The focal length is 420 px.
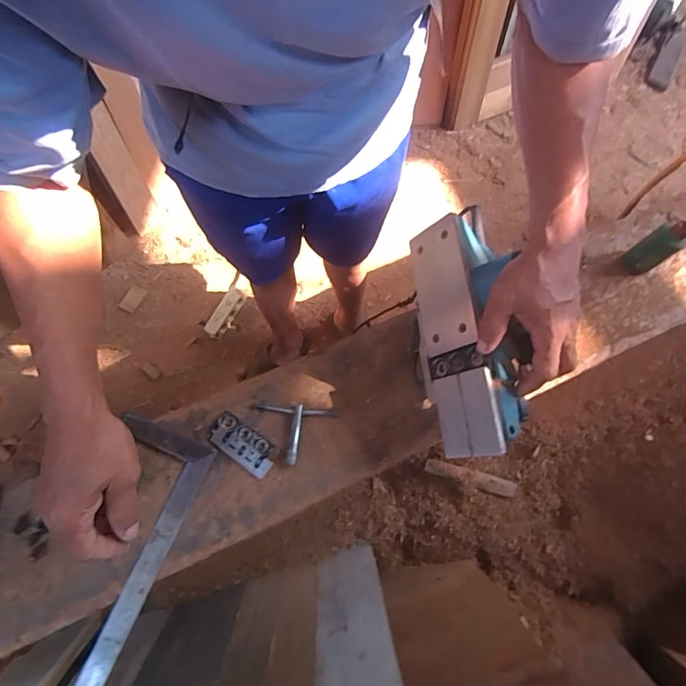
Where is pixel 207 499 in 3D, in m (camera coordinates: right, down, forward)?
(-0.166, 0.191, 0.496)

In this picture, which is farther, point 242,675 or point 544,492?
point 544,492

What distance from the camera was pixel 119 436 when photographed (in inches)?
13.98

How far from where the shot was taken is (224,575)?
2.906 feet

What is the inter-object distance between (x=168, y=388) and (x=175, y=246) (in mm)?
457

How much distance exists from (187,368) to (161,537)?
2.535ft

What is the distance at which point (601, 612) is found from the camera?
796mm

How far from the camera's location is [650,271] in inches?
24.86

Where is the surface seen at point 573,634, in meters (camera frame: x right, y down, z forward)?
(0.410, 0.523, 0.741)

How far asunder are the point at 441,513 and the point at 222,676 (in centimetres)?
50.4

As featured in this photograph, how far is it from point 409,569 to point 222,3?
3.198 ft

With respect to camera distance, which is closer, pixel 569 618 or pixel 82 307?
pixel 82 307

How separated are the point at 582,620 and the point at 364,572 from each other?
0.407 m

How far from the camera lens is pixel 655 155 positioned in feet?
5.614

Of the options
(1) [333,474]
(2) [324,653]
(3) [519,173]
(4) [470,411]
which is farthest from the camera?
(3) [519,173]

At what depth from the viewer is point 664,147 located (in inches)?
67.12

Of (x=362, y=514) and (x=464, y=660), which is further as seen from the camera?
(x=362, y=514)

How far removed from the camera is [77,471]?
334mm

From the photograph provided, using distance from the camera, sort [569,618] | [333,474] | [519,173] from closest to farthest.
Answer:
[333,474]
[569,618]
[519,173]

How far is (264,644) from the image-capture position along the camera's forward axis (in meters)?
0.684

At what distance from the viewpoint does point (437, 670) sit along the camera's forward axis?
0.619 meters

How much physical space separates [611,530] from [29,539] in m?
0.960

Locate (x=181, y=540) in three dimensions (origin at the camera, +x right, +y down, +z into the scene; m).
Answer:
(-0.192, 0.235, 0.480)
